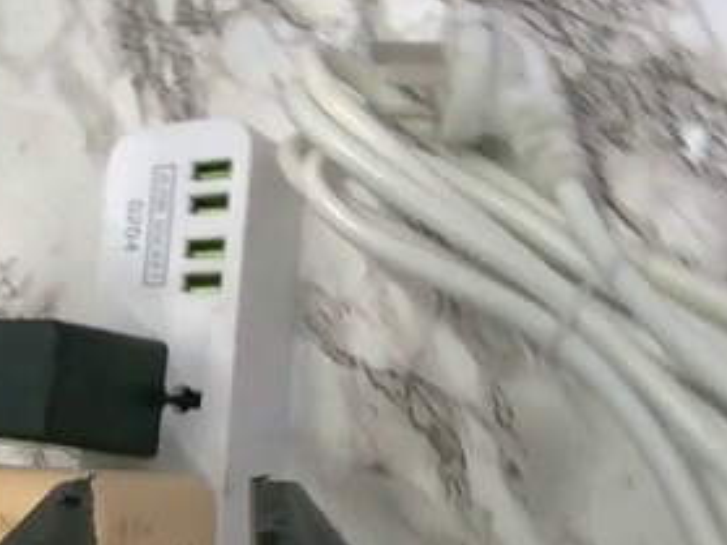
Of the spot at pixel <40, 63> and the spot at pixel <183, 397>, the camera is closer to the spot at pixel <183, 397>.
The distance between the lens and the spot at pixel <287, 405> is 28.9 cm.
As for the spot at pixel <196, 249> and the spot at pixel <525, 246>, the farther away is the spot at pixel <196, 249>.
